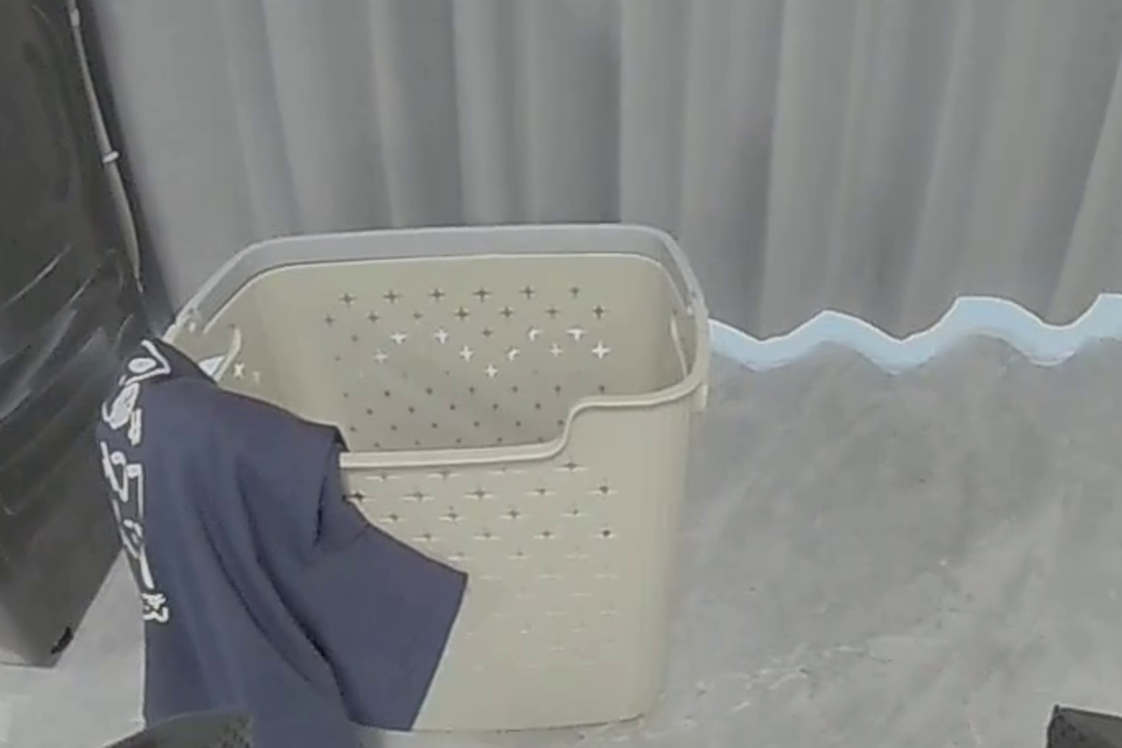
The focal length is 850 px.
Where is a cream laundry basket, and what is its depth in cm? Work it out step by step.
Position in the image: (511, 383)
Opposite edges: (436, 231), (452, 729)
Size in pixels = √((452 - 436)² + (729 - 231)²) = 498 px
Physical size ≈ 41.5 cm
Depth = focal length · physical size / size in pixels = 850 · 41.5 / 498 = 70.8 cm
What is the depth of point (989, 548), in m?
0.841
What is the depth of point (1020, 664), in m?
0.706
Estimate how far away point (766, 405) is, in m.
1.082
